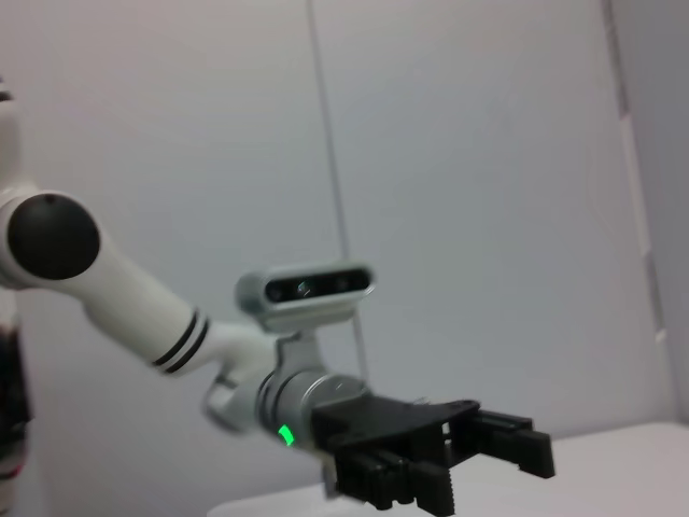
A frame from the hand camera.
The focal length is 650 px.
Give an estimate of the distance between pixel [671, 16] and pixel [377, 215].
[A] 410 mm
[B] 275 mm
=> [A]
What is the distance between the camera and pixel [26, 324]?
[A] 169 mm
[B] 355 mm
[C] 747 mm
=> [C]
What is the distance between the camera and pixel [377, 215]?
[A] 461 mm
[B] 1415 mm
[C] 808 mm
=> [C]
